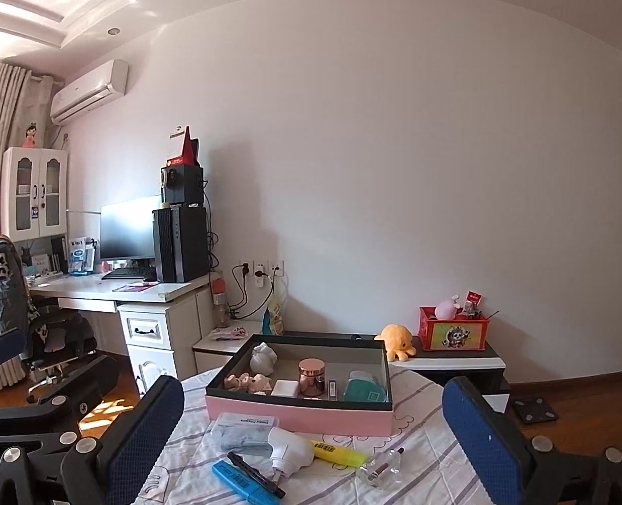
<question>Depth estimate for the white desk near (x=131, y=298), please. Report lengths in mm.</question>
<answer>1187</answer>
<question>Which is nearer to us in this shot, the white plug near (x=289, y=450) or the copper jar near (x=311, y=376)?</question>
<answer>white plug</answer>
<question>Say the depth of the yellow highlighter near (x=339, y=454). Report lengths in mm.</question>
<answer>320</answer>
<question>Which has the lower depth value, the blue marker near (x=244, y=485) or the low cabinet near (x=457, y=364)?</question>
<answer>blue marker</answer>
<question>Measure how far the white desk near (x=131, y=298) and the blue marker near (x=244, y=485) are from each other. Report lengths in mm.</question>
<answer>1171</answer>
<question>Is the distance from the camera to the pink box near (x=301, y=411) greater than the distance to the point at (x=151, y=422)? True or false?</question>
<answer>True</answer>
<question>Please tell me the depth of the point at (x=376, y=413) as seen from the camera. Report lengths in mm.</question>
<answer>367</answer>
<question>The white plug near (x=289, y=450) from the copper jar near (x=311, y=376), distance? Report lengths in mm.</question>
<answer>176</answer>
